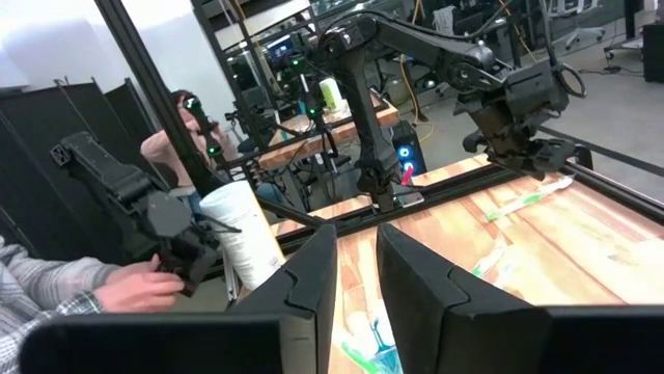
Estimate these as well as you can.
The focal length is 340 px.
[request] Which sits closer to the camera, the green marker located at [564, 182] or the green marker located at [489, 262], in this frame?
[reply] green marker located at [489, 262]
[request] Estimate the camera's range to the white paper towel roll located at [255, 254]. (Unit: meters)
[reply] 0.672
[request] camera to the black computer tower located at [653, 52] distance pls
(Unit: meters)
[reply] 2.522
